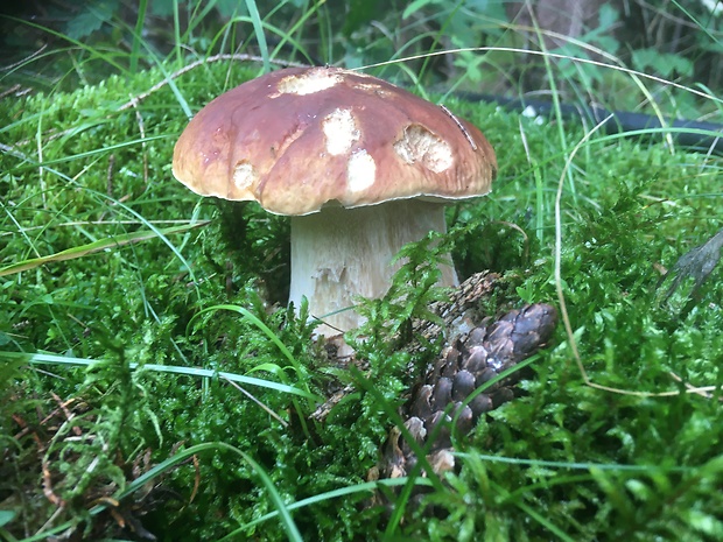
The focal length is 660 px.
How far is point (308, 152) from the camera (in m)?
0.280
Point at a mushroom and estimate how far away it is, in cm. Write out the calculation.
Pixel: (336, 175)
Edges: (184, 131), (488, 191)
Apparent size = √((488 − 184)² + (191 − 131)²) = 310 px
Actual size ≈ 13.9 cm
Distance = focal length × actual size ÷ apparent size = 660 × 13.9 ÷ 310 = 29.6 cm
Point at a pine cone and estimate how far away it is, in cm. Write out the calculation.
Pixel: (463, 382)
Edges: (381, 476), (542, 305)
Apparent size = √((542 − 381)² + (476 − 305)²) = 235 px
Actual size ≈ 8.4 cm
Distance = focal length × actual size ÷ apparent size = 660 × 8.4 ÷ 235 = 23.6 cm
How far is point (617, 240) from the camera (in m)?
0.331
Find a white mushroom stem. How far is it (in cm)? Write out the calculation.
Pixel: (356, 255)
Edges: (289, 296), (441, 204)
Apparent size = √((441 − 289)² + (296 − 204)²) = 178 px
Actual size ≈ 9.0 cm
Distance = focal length × actual size ÷ apparent size = 660 × 9.0 ÷ 178 = 33.4 cm
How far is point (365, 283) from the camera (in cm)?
33.5
